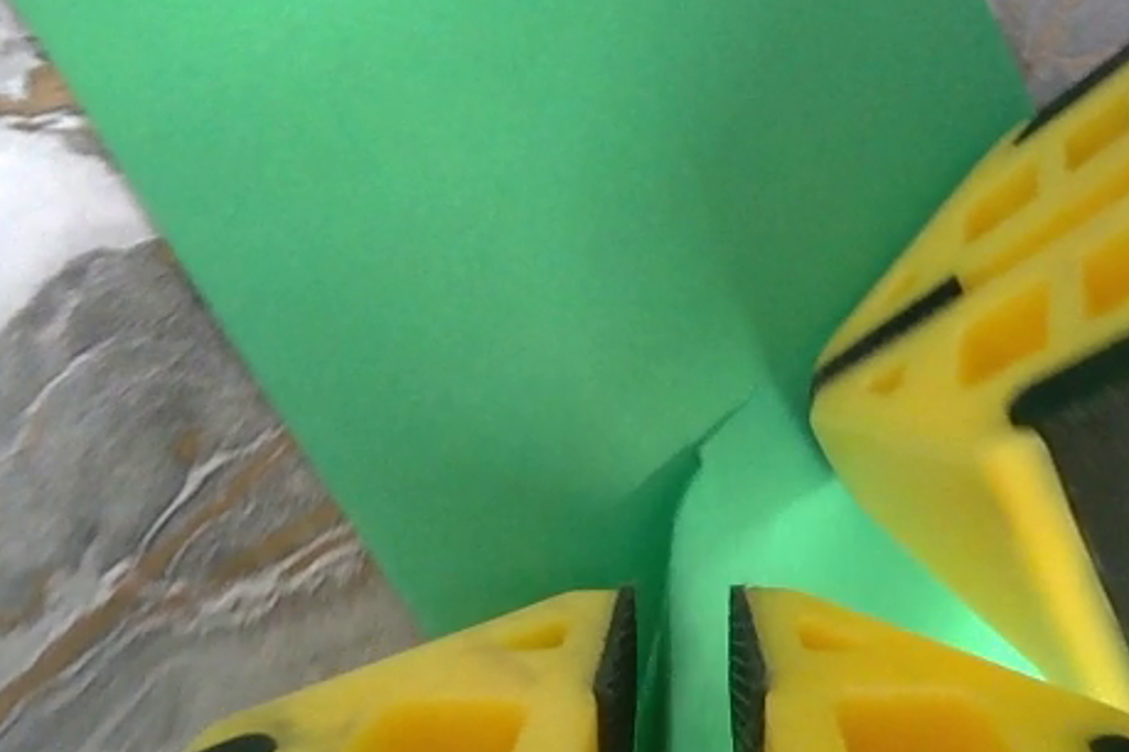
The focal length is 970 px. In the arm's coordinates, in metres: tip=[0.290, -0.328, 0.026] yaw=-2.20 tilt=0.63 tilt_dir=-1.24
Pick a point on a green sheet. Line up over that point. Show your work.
Green sheet: at (510, 106)
Where the gripper would land: (650, 617)
Offset right in the picture ~ -0.016 m
Offset up in the picture ~ 0.053 m
Picture right, in the arm's axes = (cos(yaw), sin(yaw)) = (cos(-2.20), sin(-2.20)) = (-0.589, -0.808)
Picture up, in the arm's axes = (-sin(yaw), cos(yaw)) = (0.808, -0.589)
Move = offset right * picture right + offset up * picture up = -0.016 * (-0.589, -0.808) + 0.053 * (0.808, -0.589) = (0.052, -0.018) m
New position = tip + move = (0.290, -0.328) + (0.052, -0.018) = (0.342, -0.346) m
Distance to move = sqrt(0.052**2 + (-0.018)**2) = 0.055 m
Already lined up (within 0.02 m)? 0.055 >= 0.02, so no
